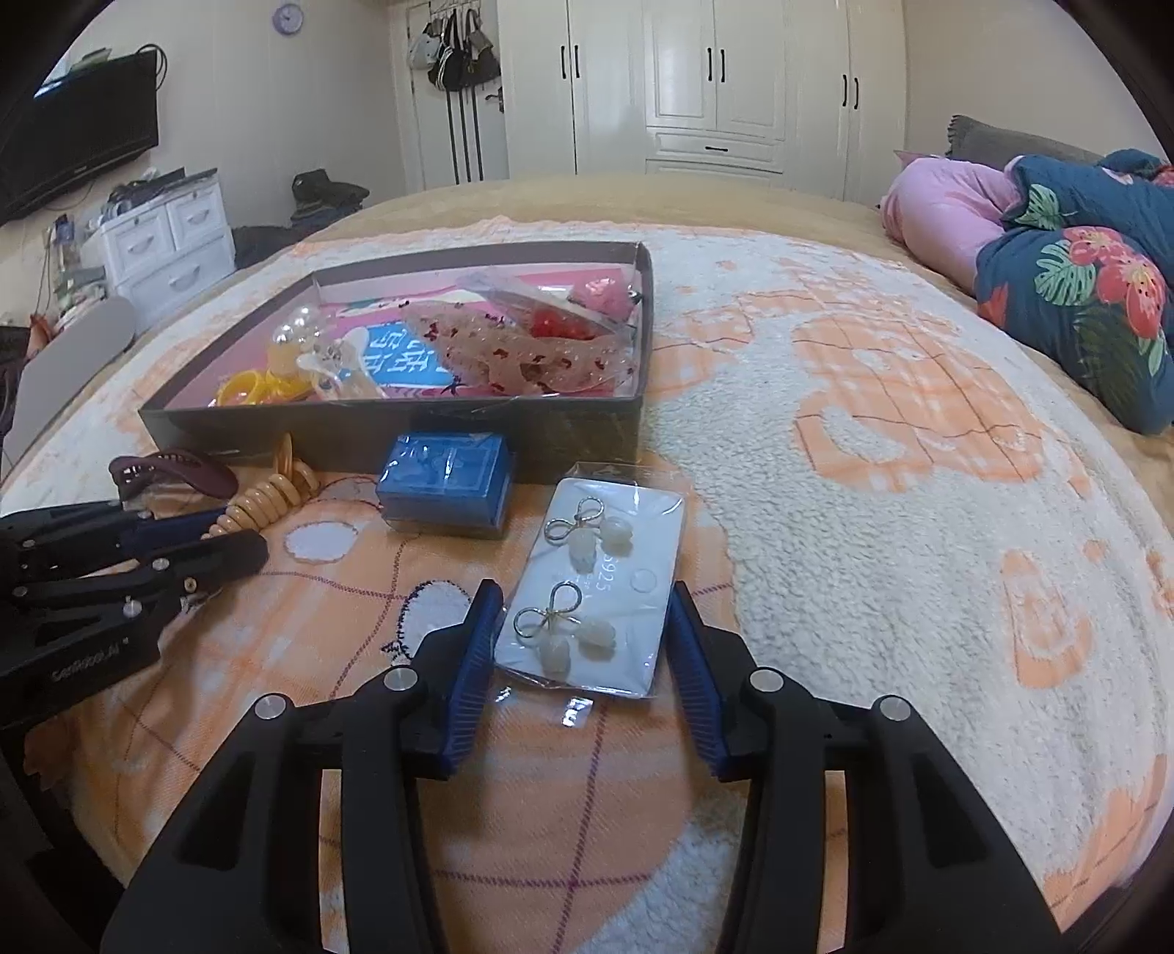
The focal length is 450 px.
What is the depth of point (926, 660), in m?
0.097
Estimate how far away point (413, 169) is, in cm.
258.9
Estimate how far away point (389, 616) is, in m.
0.126
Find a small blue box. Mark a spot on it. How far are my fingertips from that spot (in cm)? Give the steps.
Where the fingertips would meet: at (586, 606), depth ~ 12.9 cm
Small blue box: at (442, 481), depth ~ 14.0 cm
Forward = object depth - fingertip depth = 14.0 - 12.9 = 1.1 cm
Right of the fingertips ~ -4.6 cm
Down from the fingertips ~ -3.7 cm
Total distance = sqrt(forward**2 + right**2 + down**2) = sqrt(1.1**2 + (-4.6)**2 + (-3.7)**2) = 6.0 cm
